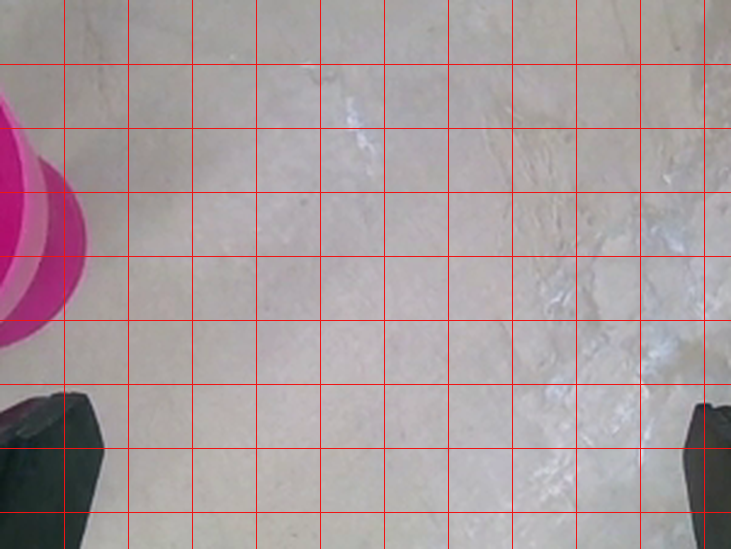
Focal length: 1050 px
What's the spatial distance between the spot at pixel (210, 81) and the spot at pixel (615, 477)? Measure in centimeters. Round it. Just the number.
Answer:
22
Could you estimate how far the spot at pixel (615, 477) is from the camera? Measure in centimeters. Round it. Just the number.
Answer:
42
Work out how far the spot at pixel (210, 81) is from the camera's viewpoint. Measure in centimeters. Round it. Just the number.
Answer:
40
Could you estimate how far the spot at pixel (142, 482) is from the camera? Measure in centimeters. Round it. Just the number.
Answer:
39
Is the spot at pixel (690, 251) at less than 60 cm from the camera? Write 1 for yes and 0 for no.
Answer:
1
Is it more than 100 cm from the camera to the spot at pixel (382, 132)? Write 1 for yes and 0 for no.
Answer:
0
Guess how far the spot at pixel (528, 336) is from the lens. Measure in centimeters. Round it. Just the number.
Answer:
41
